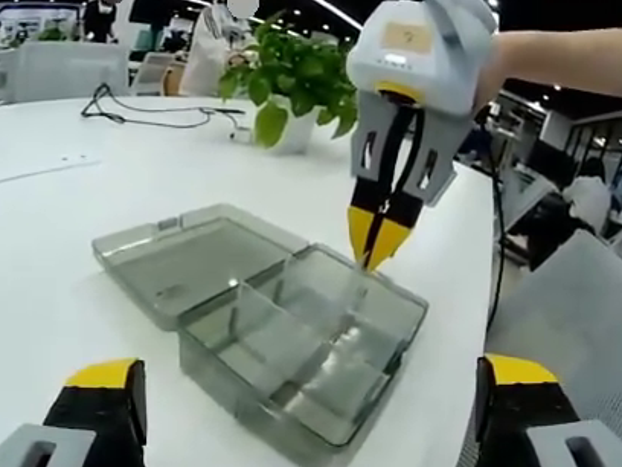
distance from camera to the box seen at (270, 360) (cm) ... 21.5
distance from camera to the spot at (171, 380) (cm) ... 17.5
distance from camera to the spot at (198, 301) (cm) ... 20.7
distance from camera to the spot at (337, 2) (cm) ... 420.2
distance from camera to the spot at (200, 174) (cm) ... 48.1
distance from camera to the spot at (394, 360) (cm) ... 18.7
